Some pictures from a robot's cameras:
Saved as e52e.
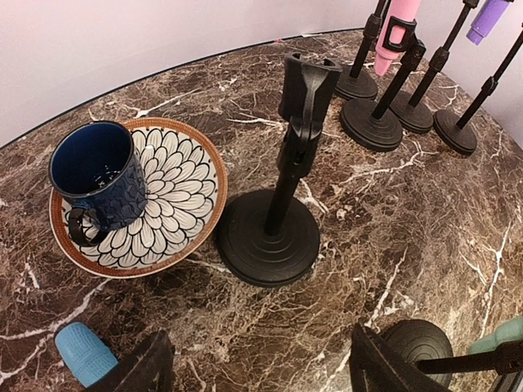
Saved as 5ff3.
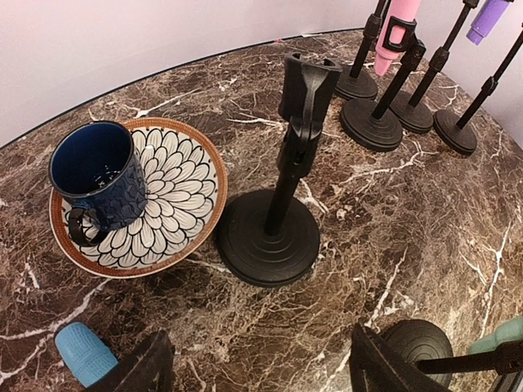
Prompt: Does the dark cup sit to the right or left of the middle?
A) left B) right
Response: A) left

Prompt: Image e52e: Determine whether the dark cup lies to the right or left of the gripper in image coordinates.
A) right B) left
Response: B) left

